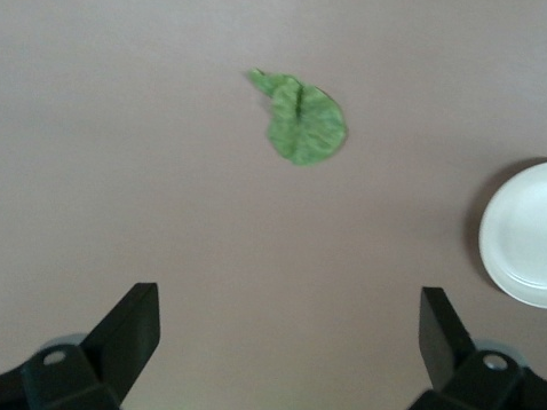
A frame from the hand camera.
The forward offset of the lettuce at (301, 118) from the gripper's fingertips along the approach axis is 421 millimeters.
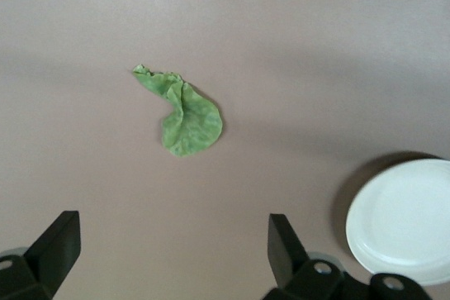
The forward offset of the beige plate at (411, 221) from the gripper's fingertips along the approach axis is 279 millimeters.
